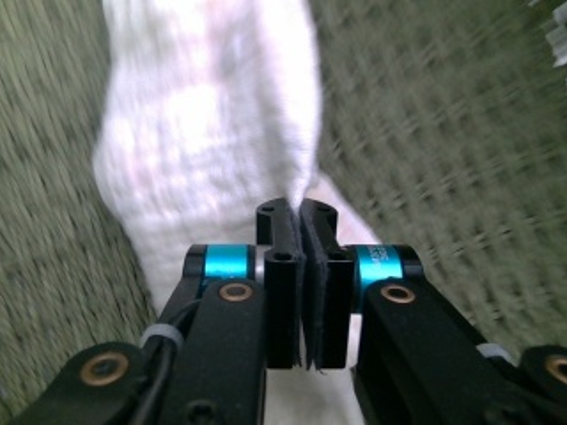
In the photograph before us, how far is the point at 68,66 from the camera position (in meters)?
0.145

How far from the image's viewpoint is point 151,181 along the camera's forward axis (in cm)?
13.1

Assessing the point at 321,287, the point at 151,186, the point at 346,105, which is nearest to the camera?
the point at 321,287

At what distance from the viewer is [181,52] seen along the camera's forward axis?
13.1 cm

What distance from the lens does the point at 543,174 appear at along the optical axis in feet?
0.511

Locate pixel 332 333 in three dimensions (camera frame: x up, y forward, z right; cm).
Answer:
(-2.5, 8.1, 1.0)

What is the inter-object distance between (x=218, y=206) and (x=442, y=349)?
0.088 meters

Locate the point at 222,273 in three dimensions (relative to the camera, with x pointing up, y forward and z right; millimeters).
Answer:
(-13, 82, -13)

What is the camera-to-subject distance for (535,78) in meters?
0.155

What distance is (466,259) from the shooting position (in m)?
0.156

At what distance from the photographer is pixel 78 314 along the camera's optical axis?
0.148m

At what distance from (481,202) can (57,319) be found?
0.571ft

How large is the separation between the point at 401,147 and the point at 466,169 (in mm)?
27

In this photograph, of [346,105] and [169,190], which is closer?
[169,190]

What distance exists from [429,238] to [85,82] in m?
0.149

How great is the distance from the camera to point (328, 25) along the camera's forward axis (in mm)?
151

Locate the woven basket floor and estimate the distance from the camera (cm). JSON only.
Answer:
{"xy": [465, 167], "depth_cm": 15.5}

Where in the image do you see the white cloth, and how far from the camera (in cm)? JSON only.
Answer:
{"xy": [217, 133], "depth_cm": 13.1}
